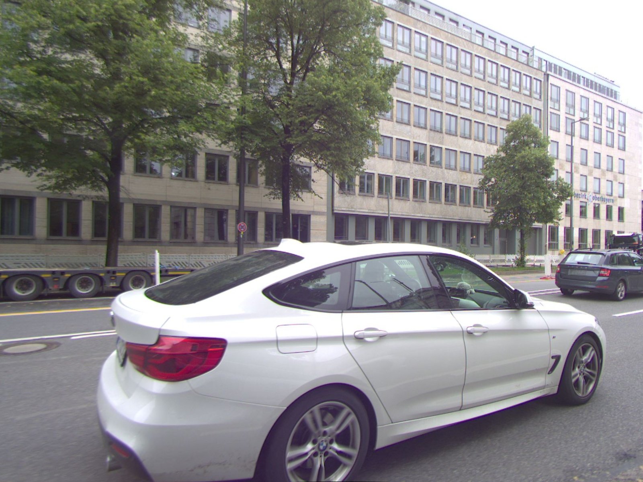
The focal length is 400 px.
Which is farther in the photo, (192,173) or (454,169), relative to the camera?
(454,169)

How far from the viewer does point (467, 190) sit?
1423 inches

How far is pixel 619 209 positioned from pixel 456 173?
30.8m

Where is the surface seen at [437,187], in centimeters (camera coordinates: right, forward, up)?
(1027, 3436, 449)

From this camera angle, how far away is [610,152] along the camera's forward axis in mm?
48856

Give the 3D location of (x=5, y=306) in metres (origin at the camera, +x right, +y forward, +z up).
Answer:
(-7.74, 10.16, -1.54)

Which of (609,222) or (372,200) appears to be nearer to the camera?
(372,200)

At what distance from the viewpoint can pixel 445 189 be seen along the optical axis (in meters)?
35.1

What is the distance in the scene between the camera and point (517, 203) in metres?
31.8

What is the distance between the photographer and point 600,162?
47605mm

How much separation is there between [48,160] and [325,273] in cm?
1557

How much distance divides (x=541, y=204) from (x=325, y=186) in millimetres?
17013

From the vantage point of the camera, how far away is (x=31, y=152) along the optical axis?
45.4 ft

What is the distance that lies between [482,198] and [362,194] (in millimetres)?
13951

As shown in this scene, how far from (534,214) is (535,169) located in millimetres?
3465

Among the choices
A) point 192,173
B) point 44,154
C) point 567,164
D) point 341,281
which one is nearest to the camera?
point 341,281

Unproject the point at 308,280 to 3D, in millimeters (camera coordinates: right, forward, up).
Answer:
(-78, 2440, -236)

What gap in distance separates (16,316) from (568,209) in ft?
147

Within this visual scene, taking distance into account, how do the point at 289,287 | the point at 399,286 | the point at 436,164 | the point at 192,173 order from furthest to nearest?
the point at 436,164, the point at 192,173, the point at 399,286, the point at 289,287

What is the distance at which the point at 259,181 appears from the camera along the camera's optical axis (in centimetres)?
2661

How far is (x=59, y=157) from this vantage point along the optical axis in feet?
47.8

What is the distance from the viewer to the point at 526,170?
28246 mm

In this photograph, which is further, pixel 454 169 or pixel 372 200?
pixel 454 169
